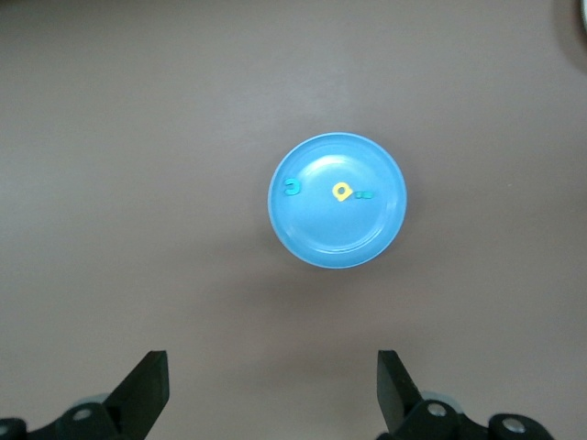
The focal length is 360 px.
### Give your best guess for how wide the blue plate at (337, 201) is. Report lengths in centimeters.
approximately 19.6 cm

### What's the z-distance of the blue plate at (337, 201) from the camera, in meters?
approximately 0.529 m

